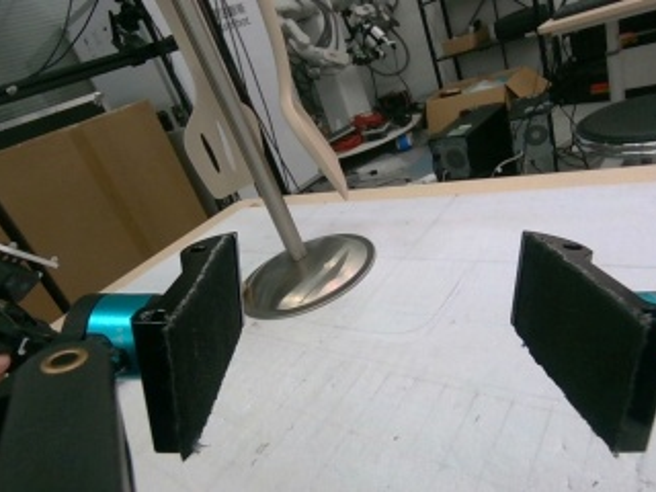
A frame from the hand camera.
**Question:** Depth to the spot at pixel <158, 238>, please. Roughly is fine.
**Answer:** 2.1 meters

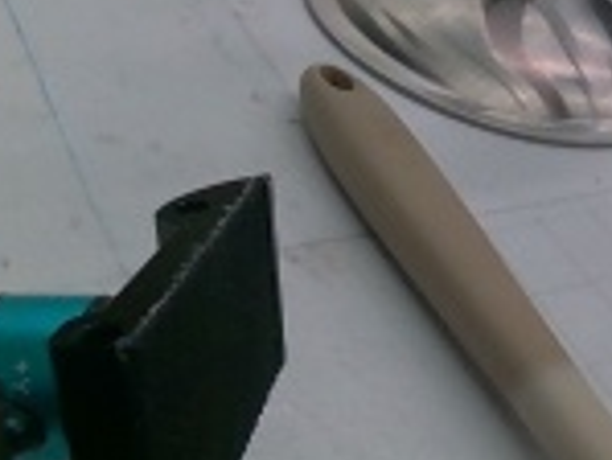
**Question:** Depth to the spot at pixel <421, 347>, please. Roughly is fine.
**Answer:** 0.2 meters

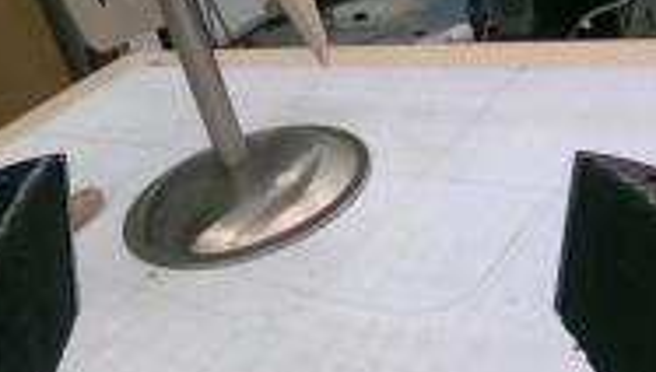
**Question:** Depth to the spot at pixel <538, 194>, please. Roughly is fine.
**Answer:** 0.4 meters

